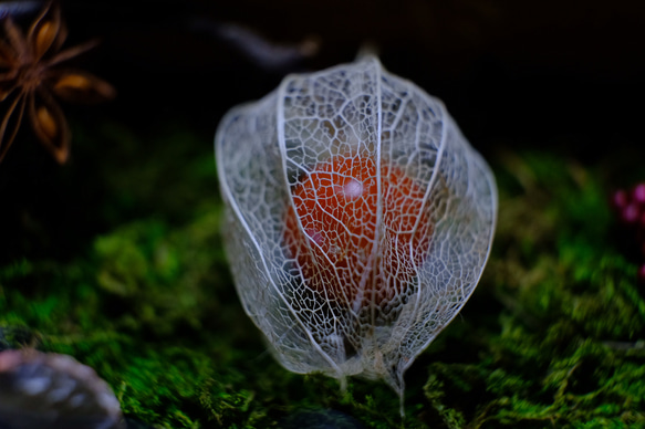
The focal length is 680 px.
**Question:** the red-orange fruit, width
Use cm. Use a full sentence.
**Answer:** The estimated width of the red-orange fruit is 2.1 cm.

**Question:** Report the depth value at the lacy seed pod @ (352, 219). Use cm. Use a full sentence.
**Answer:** The camera sees the lacy seed pod @ (352, 219) at a depth of 9.0 cm.

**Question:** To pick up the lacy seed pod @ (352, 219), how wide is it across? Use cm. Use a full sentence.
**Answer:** To fit around the lacy seed pod @ (352, 219), the fingers should spread 3.7 cm.

